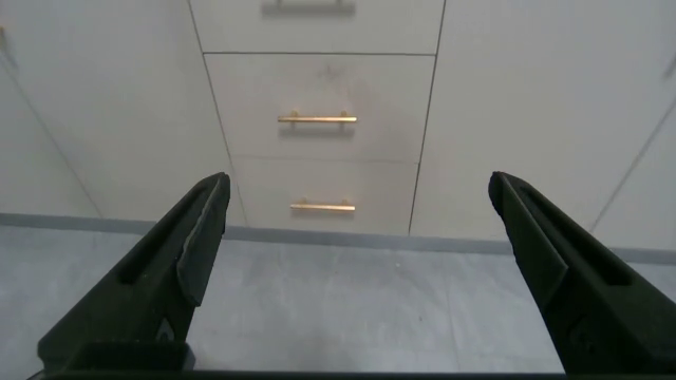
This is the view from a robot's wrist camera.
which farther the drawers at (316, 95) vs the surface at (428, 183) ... The surface at (428, 183)
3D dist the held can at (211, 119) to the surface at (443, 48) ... Not in the image
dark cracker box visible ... No
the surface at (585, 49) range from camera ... 55 centimeters
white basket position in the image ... Not in frame
